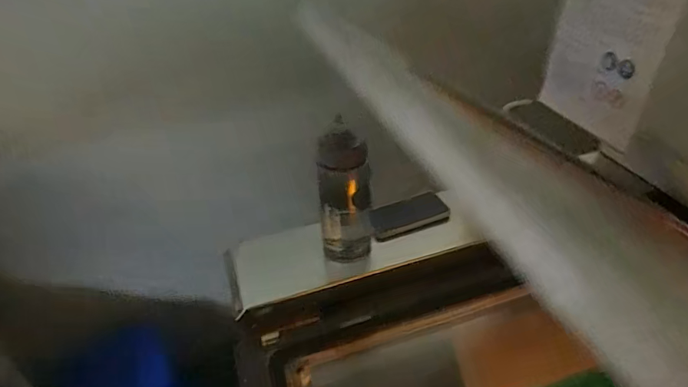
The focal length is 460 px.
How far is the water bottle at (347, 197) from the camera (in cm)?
77.8
